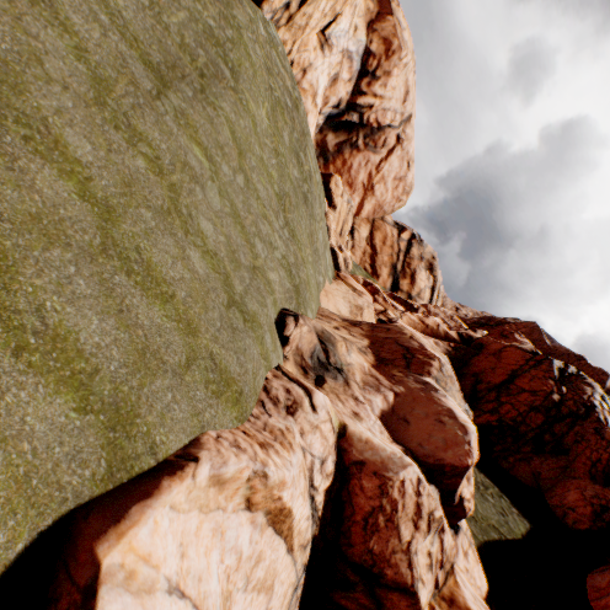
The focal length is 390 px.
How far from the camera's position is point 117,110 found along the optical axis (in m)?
10.5

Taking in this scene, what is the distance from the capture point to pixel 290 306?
1751 cm

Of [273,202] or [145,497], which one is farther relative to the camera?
[273,202]

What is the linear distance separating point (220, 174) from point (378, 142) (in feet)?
147

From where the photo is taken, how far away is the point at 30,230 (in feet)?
21.5

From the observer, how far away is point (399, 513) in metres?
12.1

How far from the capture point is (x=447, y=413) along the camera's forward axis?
16401 millimetres

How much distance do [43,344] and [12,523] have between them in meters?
2.54

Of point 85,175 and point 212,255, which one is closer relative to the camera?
point 85,175

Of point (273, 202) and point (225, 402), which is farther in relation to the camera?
point (273, 202)

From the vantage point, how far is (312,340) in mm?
16006

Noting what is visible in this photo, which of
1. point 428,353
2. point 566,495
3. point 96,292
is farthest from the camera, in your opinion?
point 566,495

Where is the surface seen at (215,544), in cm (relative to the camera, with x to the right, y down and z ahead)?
(-169, 451, 699)

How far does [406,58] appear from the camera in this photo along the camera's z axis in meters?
46.0

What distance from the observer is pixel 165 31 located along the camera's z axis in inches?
578

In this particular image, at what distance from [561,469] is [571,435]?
3128mm

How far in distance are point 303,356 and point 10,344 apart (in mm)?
11318

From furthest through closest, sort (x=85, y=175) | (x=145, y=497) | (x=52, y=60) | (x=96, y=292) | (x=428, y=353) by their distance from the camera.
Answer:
(x=428, y=353) > (x=52, y=60) > (x=85, y=175) > (x=96, y=292) > (x=145, y=497)

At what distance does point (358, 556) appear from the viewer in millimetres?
11677

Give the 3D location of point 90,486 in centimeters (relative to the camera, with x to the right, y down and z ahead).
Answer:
(-334, 283, 570)

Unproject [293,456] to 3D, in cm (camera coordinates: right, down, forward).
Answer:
(-32, 388, 971)

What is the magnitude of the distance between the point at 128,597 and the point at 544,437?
36.6m

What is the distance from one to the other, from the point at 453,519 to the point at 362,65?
44.2 m
